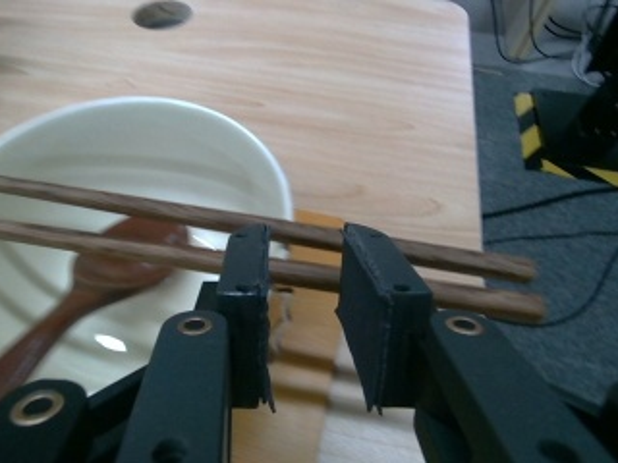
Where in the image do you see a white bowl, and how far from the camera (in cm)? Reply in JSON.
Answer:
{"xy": [151, 120], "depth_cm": 17.0}

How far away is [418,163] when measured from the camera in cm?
25.5

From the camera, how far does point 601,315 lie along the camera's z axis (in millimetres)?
904

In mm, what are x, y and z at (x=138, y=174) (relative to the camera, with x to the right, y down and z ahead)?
(-79, -26, 185)

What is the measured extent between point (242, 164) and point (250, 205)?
0.017 metres

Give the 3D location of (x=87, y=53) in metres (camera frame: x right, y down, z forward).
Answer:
(-0.169, -0.136, 0.303)

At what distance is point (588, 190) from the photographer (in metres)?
1.107

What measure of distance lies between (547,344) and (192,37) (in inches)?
33.73

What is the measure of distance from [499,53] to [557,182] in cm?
57.3

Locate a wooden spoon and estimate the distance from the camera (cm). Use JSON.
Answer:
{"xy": [93, 290], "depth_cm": 11.9}

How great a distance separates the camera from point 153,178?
0.188 meters

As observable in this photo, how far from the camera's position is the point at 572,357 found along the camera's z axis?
0.847 metres

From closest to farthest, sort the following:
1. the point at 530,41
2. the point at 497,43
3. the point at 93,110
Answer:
the point at 93,110 → the point at 530,41 → the point at 497,43

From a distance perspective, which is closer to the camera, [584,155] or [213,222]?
[213,222]

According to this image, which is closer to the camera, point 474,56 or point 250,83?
point 250,83

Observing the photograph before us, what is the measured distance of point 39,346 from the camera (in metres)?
0.089

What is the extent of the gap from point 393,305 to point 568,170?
1260 mm

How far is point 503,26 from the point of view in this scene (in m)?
1.471

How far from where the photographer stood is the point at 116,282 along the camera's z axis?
13.0 centimetres
